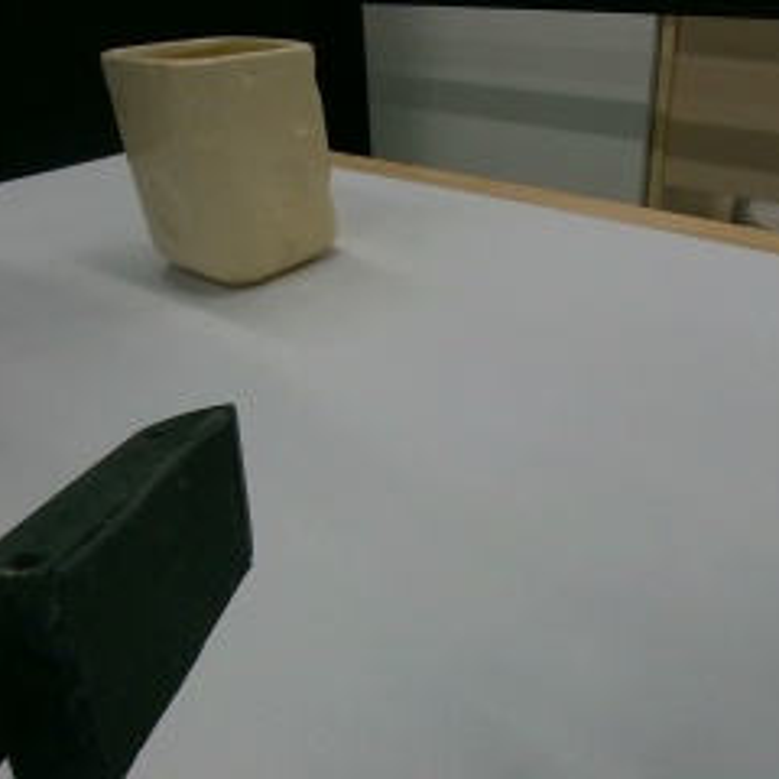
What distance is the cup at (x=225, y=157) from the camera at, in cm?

32.6

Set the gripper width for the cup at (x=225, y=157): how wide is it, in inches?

3.8

